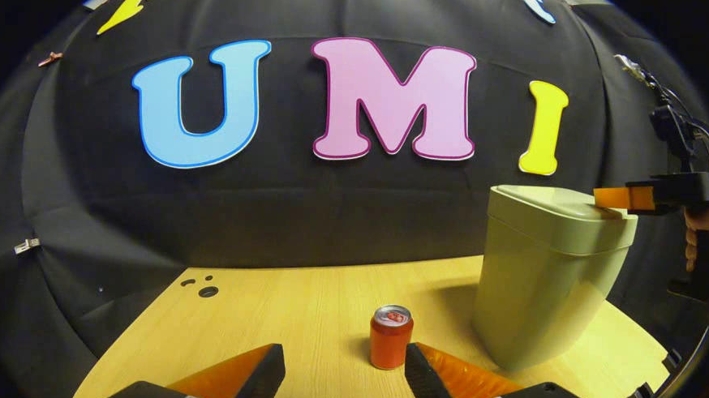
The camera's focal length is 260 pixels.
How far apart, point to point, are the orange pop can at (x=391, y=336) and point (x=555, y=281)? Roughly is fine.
roughly 23 cm
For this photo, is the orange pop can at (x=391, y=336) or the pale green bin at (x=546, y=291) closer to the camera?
Going with the pale green bin.
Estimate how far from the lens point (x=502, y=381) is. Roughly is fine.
8 cm.
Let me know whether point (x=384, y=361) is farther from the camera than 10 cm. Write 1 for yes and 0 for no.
1
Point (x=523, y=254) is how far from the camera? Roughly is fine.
I'd estimate 27 cm.
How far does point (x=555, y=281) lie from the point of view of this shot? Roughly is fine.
I'd estimate 21 cm.
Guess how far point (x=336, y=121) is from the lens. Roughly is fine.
It's about 51 cm away.
